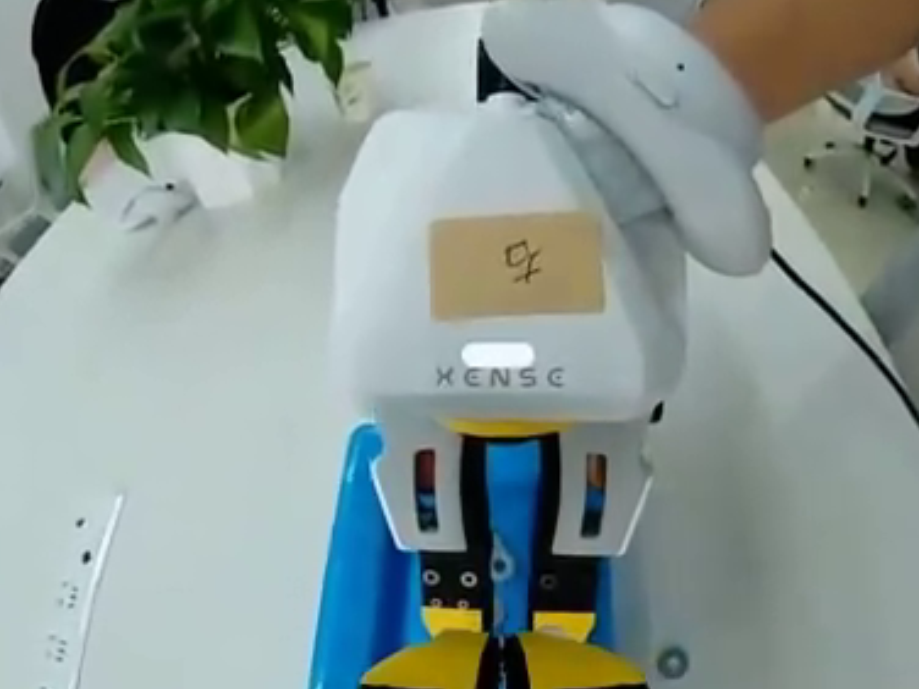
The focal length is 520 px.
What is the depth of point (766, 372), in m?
0.313
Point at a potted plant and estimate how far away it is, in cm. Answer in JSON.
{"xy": [191, 54], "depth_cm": 33.0}
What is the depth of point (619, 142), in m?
0.072
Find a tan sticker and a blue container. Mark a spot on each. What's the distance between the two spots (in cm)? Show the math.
Tan sticker: pixel (502, 265), depth: about 7.2 cm
Blue container: pixel (372, 592), depth: about 24.1 cm
Offset in the image plane: about 13.2 cm
Depth offset = 24.1 - 7.2 = 16.9 cm
Straight-line distance = sqrt(offset in the image plane^2 + depth offset^2) = sqrt(13.2^2 + 16.9^2) = 21.4 cm
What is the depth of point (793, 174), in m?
1.817
